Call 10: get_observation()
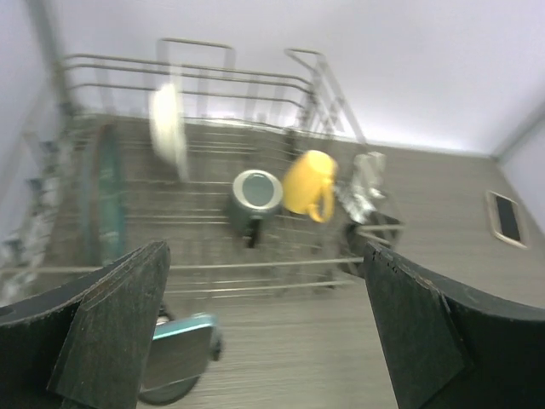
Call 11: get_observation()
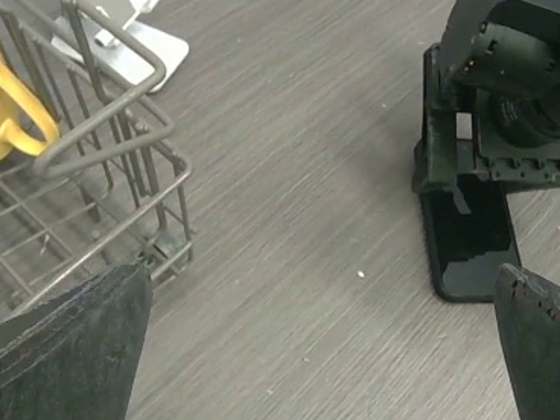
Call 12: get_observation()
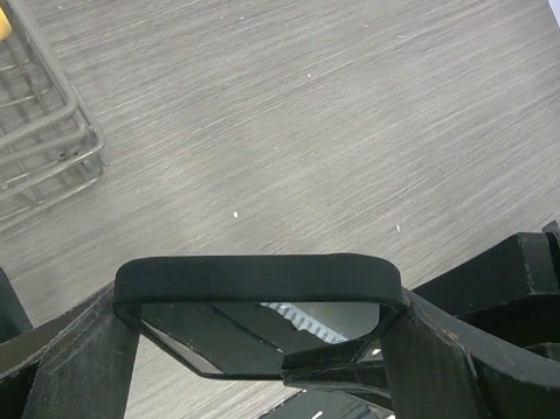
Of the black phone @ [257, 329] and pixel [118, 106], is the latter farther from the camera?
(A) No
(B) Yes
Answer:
(B) Yes
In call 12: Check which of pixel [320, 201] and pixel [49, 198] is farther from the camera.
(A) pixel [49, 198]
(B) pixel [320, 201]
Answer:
(B) pixel [320, 201]
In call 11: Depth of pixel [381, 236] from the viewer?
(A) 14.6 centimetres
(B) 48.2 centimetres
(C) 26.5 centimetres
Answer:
(B) 48.2 centimetres
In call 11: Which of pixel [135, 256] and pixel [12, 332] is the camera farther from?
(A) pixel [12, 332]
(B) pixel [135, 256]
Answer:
(B) pixel [135, 256]
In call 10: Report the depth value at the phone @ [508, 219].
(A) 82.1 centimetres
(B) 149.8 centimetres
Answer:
(A) 82.1 centimetres
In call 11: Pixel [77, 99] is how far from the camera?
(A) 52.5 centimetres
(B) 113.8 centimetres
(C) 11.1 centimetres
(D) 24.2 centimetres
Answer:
(A) 52.5 centimetres
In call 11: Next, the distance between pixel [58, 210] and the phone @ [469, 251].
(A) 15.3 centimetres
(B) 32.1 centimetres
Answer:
(B) 32.1 centimetres
